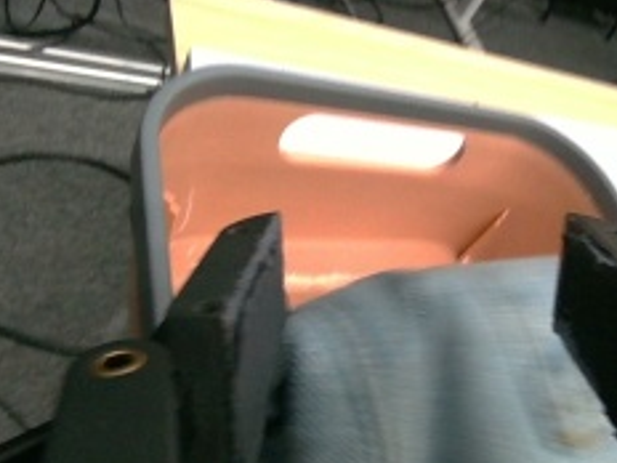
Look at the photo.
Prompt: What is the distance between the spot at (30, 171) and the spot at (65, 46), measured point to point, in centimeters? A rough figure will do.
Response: 33

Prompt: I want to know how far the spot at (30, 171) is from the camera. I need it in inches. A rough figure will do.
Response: 42

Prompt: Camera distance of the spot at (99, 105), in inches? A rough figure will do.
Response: 47

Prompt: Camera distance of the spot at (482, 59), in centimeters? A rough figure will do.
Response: 49

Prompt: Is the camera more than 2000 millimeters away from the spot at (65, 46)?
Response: nope

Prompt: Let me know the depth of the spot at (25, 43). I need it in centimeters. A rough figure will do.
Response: 119

